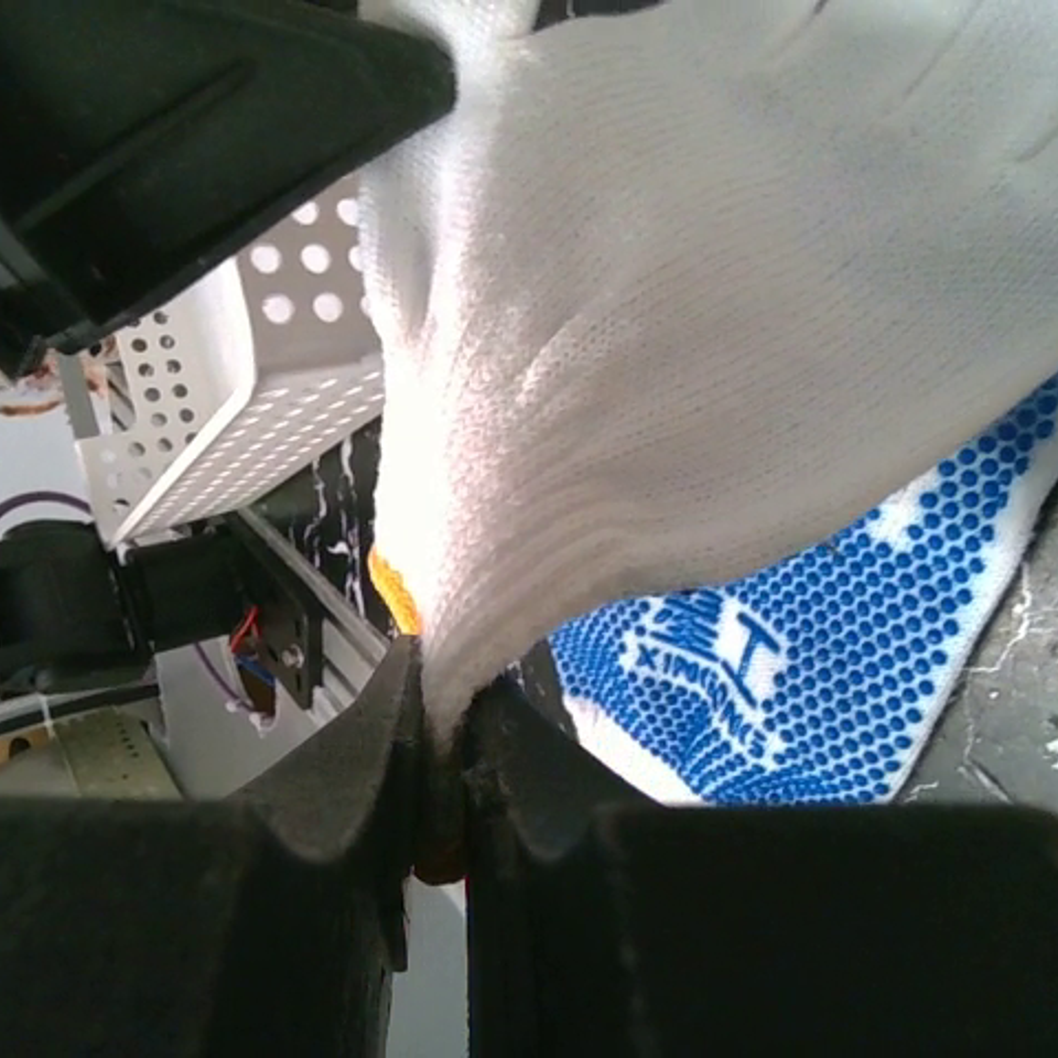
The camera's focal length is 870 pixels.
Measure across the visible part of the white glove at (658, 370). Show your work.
Actual size ≈ 10.1 cm
Edges: (386, 370), (1056, 370)
Size in the image = 1056 - 386 = 670 px
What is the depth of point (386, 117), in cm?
15.4
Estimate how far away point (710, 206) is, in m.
0.118
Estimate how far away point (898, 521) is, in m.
0.171
